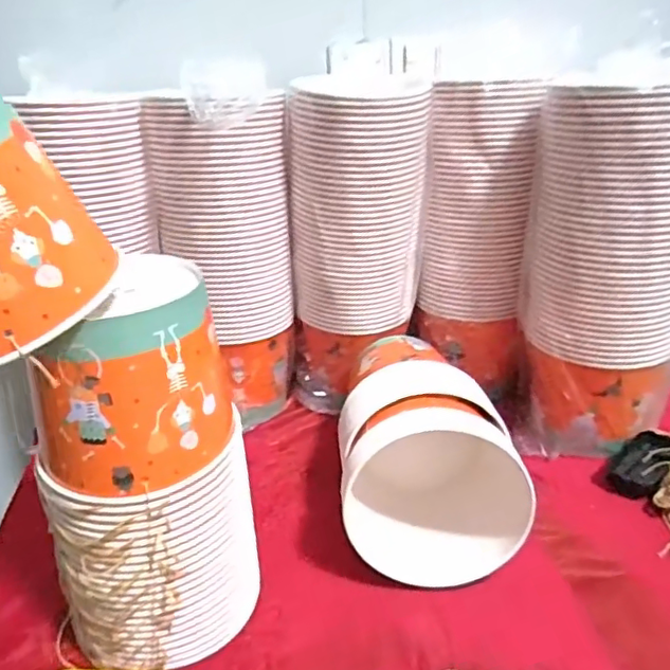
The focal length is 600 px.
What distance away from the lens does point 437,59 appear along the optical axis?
0.828 metres

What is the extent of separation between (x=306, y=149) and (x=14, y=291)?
431 millimetres

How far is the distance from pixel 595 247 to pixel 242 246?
0.409m

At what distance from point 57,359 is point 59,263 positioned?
0.068 meters

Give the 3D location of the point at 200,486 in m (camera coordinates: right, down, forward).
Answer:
(-0.104, 0.117, 0.466)

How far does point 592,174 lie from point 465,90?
0.593 ft

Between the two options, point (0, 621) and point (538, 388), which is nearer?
point (0, 621)

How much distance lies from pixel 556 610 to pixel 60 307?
0.491 metres

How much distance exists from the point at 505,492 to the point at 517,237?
1.005 feet

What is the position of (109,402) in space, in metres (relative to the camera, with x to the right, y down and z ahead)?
(-0.153, 0.046, 0.405)

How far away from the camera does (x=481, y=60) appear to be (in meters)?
0.805

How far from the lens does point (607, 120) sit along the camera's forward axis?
1.984ft

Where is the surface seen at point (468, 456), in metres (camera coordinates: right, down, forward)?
(0.137, 0.125, 0.629)

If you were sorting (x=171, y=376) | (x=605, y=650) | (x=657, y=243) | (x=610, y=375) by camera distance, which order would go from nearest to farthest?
(x=171, y=376) → (x=605, y=650) → (x=657, y=243) → (x=610, y=375)

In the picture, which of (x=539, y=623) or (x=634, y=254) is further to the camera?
(x=634, y=254)

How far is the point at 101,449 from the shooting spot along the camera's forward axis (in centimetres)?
41.7

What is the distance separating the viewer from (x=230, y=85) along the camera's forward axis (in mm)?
848

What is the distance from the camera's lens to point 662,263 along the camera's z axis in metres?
0.639

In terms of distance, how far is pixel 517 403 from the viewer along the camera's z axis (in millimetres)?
872

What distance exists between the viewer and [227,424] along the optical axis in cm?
48.5

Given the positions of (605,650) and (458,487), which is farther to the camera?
(458,487)

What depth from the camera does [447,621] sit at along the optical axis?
0.546 metres

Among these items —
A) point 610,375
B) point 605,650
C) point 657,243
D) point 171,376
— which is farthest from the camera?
point 610,375
